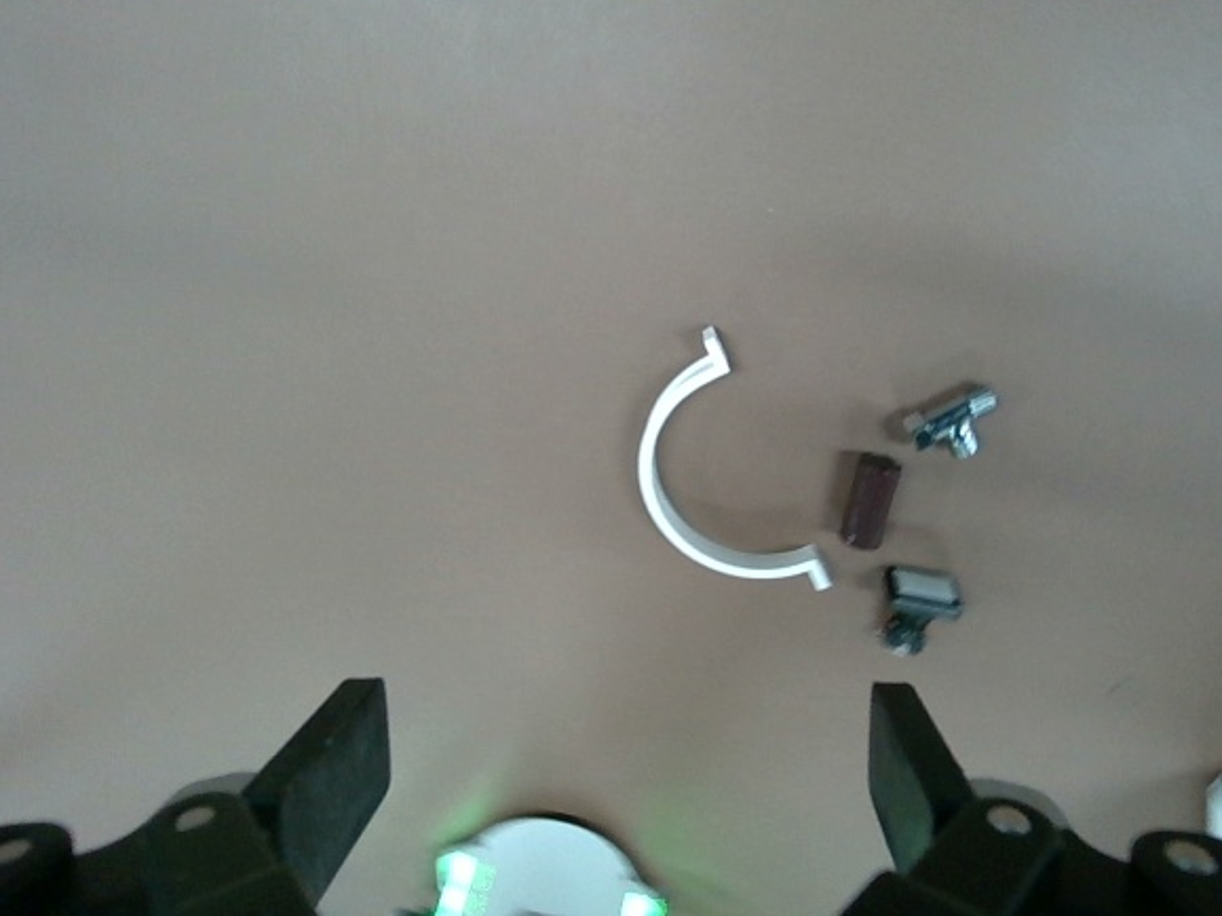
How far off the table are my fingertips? 393 millimetres
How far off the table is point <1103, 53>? 0 millimetres
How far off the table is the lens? 526 millimetres
